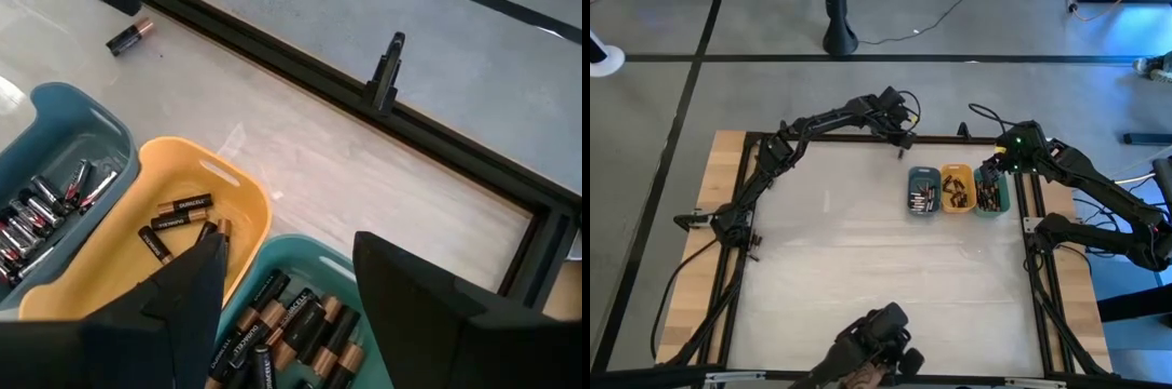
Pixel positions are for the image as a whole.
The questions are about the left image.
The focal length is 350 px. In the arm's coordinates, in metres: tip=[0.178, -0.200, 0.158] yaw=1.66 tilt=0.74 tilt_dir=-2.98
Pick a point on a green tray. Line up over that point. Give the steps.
Green tray: at (374, 366)
Going straight down, the gripper lands at: (286, 296)
Offset right in the image ~ 0.057 m
Offset up in the image ~ -0.046 m
Image right, in the arm's axes = (cos(yaw), sin(yaw)) = (cos(1.66), sin(1.66)) = (-0.089, 0.996)
Image up, in the arm's axes = (-sin(yaw), cos(yaw)) = (-0.996, -0.089)
Move = offset right * image right + offset up * image up = 0.057 * (-0.089, 0.996) + (-0.046) * (-0.996, -0.089) = (0.041, 0.061) m
Target = tip + move = (0.178, -0.200) + (0.041, 0.061) = (0.219, -0.139) m
Length of the move = sqrt(0.041**2 + 0.061**2) = 0.073 m
Lined up before the move (within 0.02 m)? 0.073 >= 0.02, so no
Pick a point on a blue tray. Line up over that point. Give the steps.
Blue tray: at (55, 108)
Going straight down, the gripper lands at: (286, 296)
Offset right in the image ~ -0.176 m
Offset up in the image ~ 0.135 m
Image right, in the arm's axes = (cos(yaw), sin(yaw)) = (cos(1.66), sin(1.66)) = (-0.089, 0.996)
Image up, in the arm's axes = (-sin(yaw), cos(yaw)) = (-0.996, -0.089)
Move = offset right * image right + offset up * image up = -0.176 * (-0.089, 0.996) + 0.135 * (-0.996, -0.089) = (-0.119, -0.187) m
Target = tip + move = (0.178, -0.200) + (-0.119, -0.187) = (0.059, -0.387) m
Length of the move = sqrt((-0.119)**2 + (-0.187)**2) = 0.222 m
Lined up before the move (within 0.02 m)? 0.222 >= 0.02, so no
